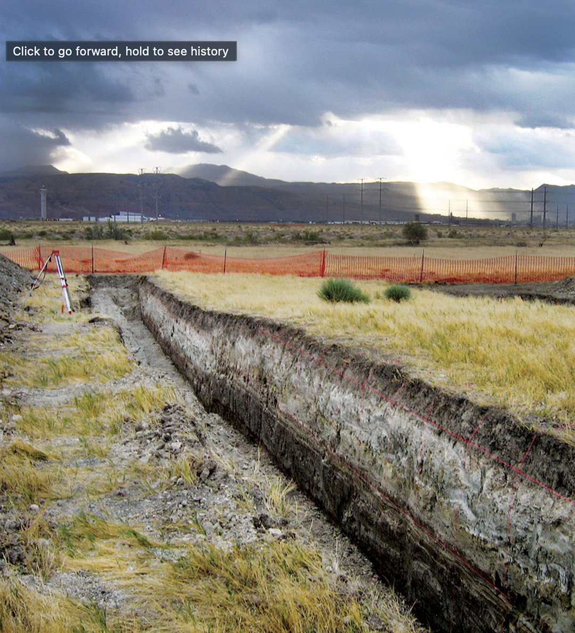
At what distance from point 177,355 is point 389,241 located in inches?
2168

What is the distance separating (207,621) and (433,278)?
24041 millimetres

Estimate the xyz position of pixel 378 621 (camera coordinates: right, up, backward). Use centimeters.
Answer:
(75, -251, -508)

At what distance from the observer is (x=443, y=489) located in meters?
5.64

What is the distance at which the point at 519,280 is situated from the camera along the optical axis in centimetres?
2697

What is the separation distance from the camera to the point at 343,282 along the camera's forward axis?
16125mm

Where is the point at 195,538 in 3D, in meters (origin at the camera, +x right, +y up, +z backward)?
(-0.89, -2.14, -5.95)

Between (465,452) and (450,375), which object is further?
(450,375)

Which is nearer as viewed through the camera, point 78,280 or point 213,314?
point 213,314

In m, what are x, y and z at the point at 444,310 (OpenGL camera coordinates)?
(3.15, 0.12, -12.39)

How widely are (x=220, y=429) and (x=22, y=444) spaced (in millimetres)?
3735

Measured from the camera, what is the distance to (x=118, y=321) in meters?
21.5

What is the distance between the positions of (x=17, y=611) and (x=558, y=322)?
8.81 metres

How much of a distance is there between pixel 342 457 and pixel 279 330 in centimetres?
370

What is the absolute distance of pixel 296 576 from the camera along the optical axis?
17.8 ft

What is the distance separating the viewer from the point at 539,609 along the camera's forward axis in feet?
14.6

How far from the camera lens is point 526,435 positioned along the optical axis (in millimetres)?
5258

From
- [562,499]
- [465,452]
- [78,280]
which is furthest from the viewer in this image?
[78,280]

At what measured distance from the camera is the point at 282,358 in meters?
9.96

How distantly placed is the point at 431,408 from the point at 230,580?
2.60 metres

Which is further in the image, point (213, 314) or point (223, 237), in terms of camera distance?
point (223, 237)

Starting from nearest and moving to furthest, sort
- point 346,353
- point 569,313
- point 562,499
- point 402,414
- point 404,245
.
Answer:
point 562,499 < point 402,414 < point 346,353 < point 569,313 < point 404,245

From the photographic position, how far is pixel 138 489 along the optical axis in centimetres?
703
